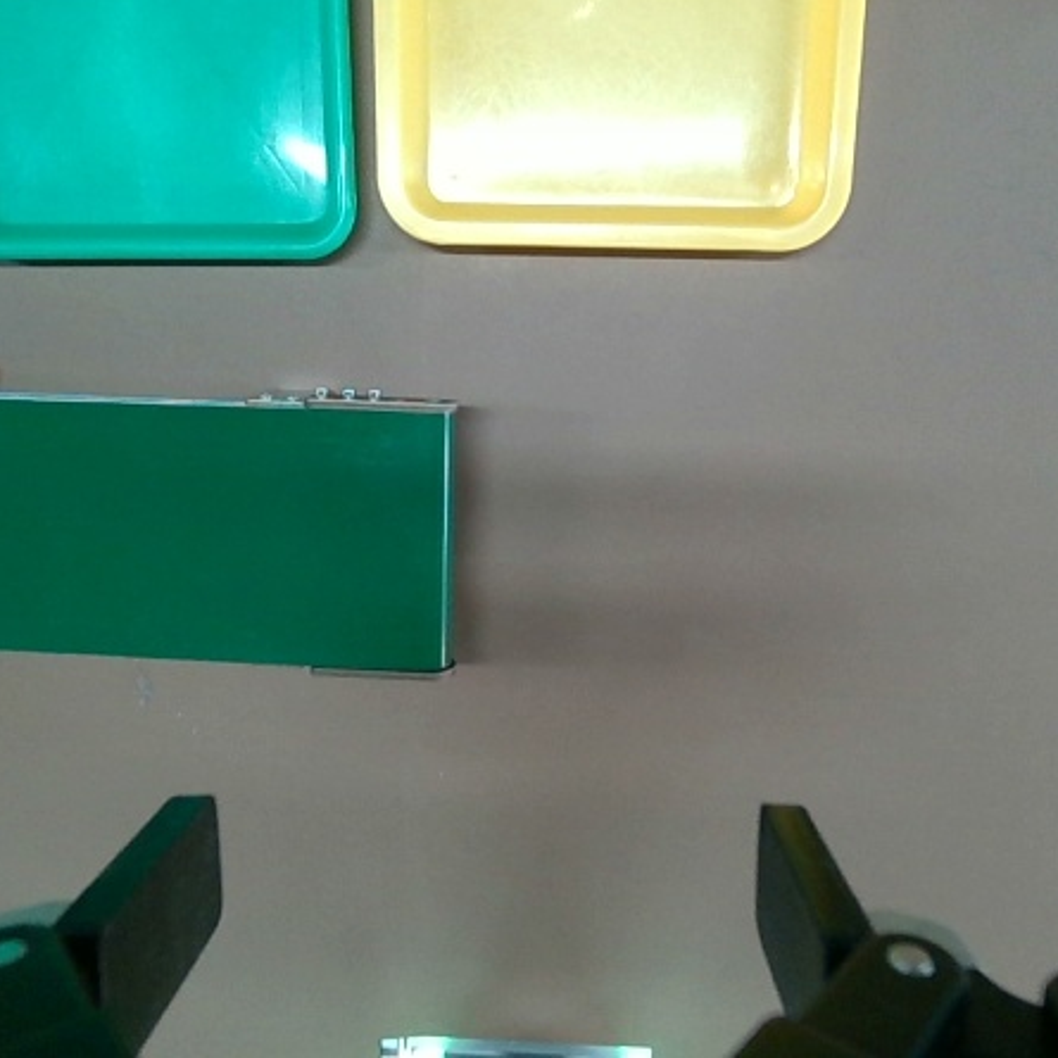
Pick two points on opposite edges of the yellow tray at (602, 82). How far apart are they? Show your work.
Actual size ≈ 26.5 cm
Edge pixels: (379, 84), (857, 84)
Size in the image = 857 − 379 = 478 px
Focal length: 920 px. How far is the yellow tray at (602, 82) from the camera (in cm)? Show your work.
Depth = focal length × actual size ÷ size in the image = 920 × 26.5 ÷ 478 = 51.0 cm
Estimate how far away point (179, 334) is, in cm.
56.2
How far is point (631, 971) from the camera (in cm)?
64.6
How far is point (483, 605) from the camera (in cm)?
59.2
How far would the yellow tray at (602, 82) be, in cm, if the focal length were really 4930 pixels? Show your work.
Depth = focal length × actual size ÷ size in the image = 4930 × 26.5 ÷ 478 = 273.3 cm
